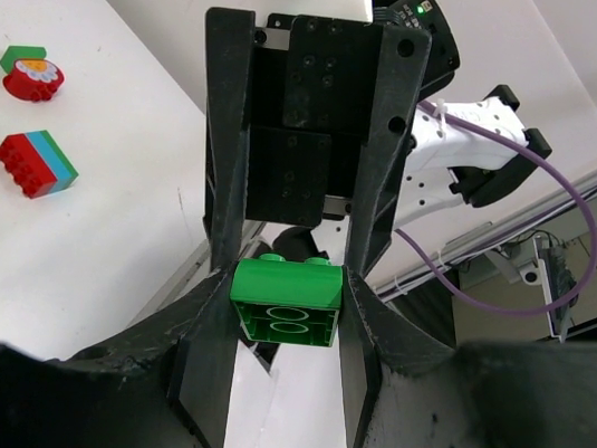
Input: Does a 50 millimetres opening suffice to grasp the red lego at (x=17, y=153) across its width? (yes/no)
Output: Yes
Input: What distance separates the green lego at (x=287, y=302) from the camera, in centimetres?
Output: About 12.4 centimetres from the camera.
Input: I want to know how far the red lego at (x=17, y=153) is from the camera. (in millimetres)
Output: The red lego at (x=17, y=153) sits about 456 millimetres away.
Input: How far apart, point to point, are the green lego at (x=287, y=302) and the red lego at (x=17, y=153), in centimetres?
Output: 45.6 centimetres or so.
